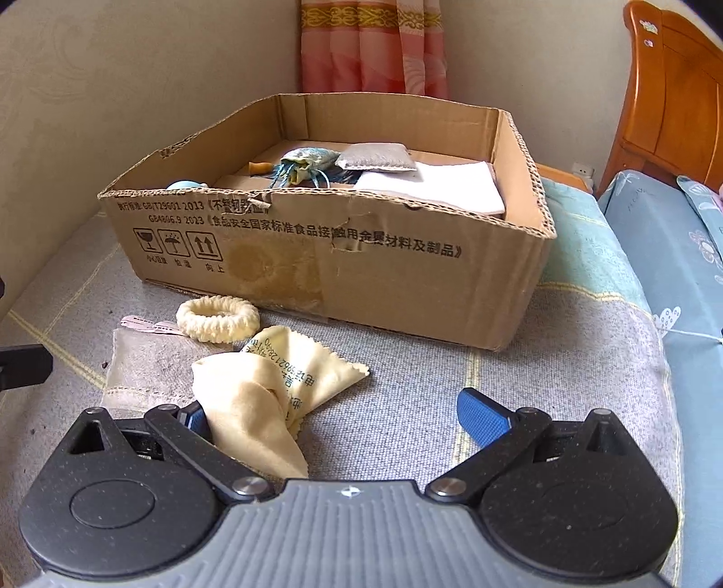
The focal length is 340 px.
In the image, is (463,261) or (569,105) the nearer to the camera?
(463,261)

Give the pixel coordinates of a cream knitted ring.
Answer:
(218, 318)

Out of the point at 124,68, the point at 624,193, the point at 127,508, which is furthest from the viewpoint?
the point at 624,193

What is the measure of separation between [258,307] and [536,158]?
1176mm

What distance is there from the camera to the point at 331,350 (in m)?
0.174

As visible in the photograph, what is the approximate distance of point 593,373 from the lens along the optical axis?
153 mm

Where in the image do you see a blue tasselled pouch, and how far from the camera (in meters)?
(305, 163), 0.239 meters

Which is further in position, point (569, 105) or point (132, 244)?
point (569, 105)

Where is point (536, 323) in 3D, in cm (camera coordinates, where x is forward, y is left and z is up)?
(18.1, -11.1, -0.7)

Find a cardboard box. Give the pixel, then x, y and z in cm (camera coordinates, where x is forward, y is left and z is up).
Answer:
[344,253], at (14.4, 0.3, 2.4)

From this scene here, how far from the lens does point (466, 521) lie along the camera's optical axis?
47 millimetres

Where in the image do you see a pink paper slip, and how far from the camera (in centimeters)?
(145,324), 18.7 centimeters

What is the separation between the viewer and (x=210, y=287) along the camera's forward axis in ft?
0.628

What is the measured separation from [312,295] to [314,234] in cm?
3.9

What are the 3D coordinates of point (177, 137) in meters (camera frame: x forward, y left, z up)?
(0.413, 0.264, 0.263)

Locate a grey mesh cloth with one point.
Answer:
[145,371]

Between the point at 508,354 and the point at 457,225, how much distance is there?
89mm

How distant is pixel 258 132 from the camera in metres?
0.308

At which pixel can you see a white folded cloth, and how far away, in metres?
(434,188), 0.235 metres

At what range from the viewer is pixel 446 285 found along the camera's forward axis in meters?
0.139

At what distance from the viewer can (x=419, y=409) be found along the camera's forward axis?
15.2 cm

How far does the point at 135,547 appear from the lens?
0.113ft

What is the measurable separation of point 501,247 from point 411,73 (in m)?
0.735
